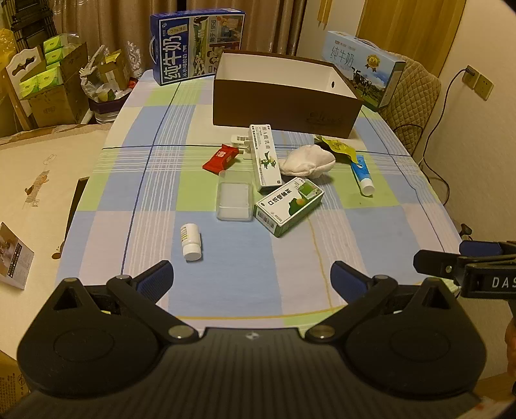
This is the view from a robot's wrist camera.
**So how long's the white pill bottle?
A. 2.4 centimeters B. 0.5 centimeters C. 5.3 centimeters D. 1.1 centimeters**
C. 5.3 centimeters

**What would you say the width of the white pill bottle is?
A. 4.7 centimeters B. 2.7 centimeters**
B. 2.7 centimeters

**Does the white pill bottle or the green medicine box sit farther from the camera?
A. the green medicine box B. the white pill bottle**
A. the green medicine box

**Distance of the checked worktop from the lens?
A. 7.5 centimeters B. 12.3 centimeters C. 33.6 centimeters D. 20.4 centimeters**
C. 33.6 centimeters

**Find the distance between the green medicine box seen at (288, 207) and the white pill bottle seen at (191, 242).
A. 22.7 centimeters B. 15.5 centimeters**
B. 15.5 centimeters

